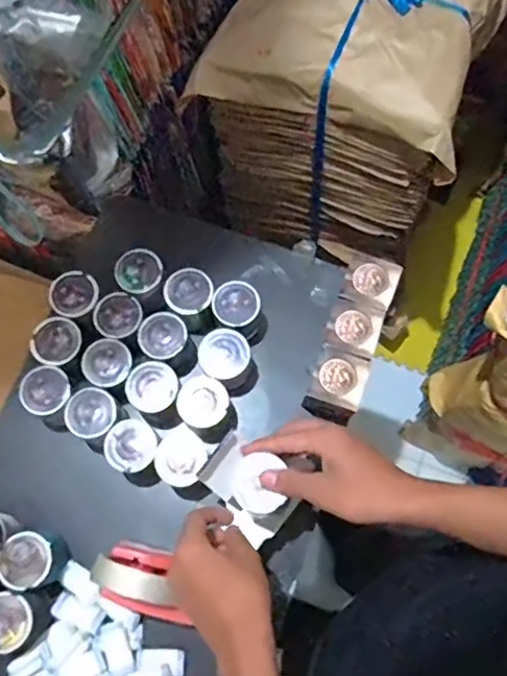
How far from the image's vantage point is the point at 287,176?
1.02m

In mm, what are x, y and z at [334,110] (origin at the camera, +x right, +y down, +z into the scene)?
(116, -327, 838)

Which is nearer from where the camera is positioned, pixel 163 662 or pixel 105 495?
pixel 163 662

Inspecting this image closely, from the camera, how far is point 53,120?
653 millimetres

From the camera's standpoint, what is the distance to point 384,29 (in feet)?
2.62

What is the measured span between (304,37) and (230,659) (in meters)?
0.79

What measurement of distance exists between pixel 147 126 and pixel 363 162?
0.33 meters

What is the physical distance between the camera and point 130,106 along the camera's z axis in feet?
2.59

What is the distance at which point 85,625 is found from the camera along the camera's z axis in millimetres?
612

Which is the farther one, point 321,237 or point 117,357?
point 321,237

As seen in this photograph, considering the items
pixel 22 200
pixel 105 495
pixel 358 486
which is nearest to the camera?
pixel 358 486

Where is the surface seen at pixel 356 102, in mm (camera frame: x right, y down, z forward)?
(141, -323, 802)

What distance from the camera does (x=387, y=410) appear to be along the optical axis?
1.45 metres

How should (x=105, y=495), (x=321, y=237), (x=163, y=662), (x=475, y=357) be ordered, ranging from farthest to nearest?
(x=321, y=237), (x=475, y=357), (x=105, y=495), (x=163, y=662)

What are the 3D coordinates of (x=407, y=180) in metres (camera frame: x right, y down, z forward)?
(0.236, -0.242, 0.901)

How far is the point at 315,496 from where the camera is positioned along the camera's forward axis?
0.50 meters

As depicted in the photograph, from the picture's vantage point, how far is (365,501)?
0.49 m

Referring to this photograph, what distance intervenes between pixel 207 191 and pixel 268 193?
130 millimetres

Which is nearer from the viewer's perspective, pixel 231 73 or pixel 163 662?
pixel 163 662

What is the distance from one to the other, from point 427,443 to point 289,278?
0.77 m

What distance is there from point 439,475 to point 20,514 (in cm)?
101.4

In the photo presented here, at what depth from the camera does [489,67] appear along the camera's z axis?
47.11 inches

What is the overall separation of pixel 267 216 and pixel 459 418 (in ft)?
1.69
